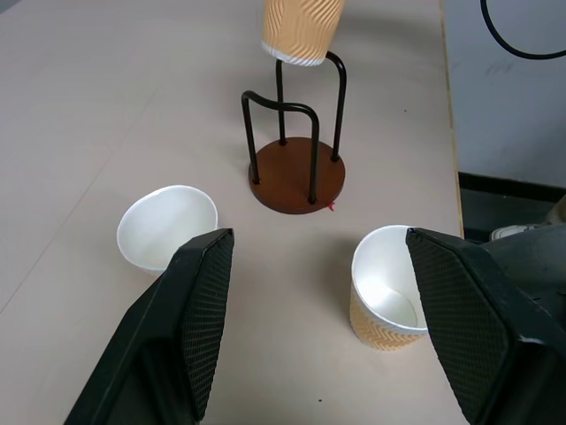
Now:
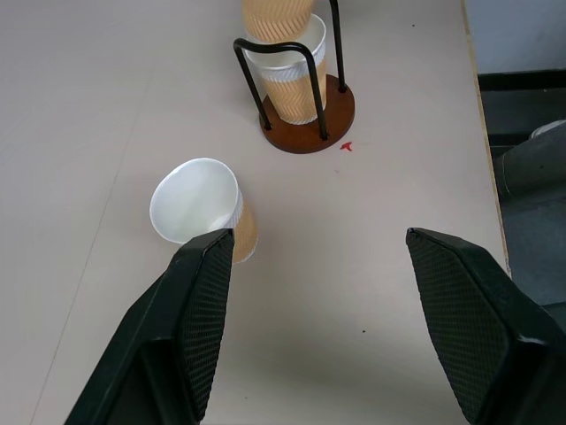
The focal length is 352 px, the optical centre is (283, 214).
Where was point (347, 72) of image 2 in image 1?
[339, 143]
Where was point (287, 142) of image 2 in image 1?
[273, 199]
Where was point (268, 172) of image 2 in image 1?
[249, 222]
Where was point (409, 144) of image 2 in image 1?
[388, 221]
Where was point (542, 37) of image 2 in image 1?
[506, 151]
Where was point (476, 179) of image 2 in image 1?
hidden
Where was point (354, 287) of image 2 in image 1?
[318, 355]
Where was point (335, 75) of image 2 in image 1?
[330, 144]
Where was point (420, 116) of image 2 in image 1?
[402, 196]
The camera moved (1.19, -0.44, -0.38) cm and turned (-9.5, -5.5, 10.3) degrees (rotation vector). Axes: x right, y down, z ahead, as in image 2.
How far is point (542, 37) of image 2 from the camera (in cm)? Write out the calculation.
Same point in image 1: (506, 151)
Lens distortion: small
Without the rotation = (506, 151) rotated by (9.5, 5.5, -10.3) degrees = (549, 33)
Shift in x = 549 − 542 = 7 px, too small to triangulate
Depth by eye ≈ 85.3 cm
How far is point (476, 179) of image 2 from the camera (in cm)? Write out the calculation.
Same point in image 1: hidden, so can't triangulate
Depth by eye ≈ 31.8 cm
